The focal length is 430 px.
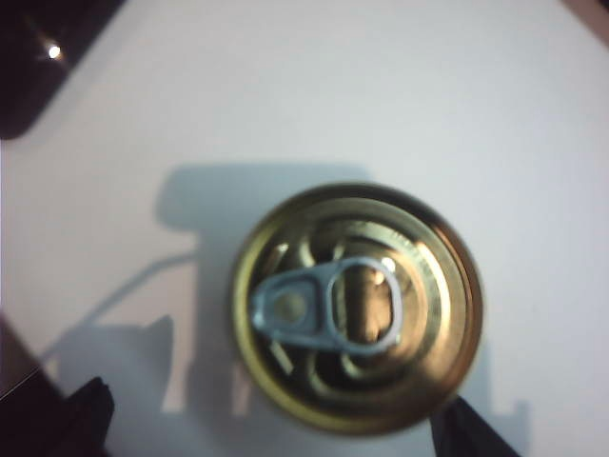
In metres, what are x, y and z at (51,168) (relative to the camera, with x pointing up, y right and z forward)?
(0.023, -0.102, 0.171)

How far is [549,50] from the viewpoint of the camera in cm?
17.3

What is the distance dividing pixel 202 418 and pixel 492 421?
10.4 centimetres

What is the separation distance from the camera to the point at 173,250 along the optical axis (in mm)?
166

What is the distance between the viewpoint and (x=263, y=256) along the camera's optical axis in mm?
122

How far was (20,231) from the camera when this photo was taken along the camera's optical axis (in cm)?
16.8

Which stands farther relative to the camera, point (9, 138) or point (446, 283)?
point (9, 138)

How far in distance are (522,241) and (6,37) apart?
0.705ft

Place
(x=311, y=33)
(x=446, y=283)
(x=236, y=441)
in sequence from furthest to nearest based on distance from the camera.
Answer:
(x=311, y=33) > (x=236, y=441) > (x=446, y=283)

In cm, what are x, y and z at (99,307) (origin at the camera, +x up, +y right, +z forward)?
(-3.0, -7.9, 16.4)

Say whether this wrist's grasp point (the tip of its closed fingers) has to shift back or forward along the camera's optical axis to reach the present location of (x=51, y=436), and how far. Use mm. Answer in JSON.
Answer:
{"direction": "back", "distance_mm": 19}

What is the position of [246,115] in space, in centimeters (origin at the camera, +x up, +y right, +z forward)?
(4.4, -2.5, 17.3)

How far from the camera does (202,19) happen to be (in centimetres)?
17.9

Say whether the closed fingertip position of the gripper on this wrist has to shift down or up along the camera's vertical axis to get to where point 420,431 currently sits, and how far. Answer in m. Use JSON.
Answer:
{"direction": "down", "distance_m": 0.036}

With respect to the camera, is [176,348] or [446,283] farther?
[176,348]

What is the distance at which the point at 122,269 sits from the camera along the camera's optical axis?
6.51 inches

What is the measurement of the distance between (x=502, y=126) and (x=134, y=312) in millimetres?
158

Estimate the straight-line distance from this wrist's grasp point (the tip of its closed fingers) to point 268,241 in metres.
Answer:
0.043

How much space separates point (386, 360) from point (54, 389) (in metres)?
0.133

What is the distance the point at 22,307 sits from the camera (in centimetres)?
16.4

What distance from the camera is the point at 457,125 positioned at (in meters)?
0.170

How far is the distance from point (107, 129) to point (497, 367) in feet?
0.572

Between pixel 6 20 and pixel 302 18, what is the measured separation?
4.63 inches

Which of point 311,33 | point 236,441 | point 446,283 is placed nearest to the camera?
point 446,283

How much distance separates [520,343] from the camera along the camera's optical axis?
0.159 meters

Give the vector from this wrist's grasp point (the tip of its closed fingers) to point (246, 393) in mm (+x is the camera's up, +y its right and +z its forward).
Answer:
(-24, -14, 63)

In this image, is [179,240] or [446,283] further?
[179,240]
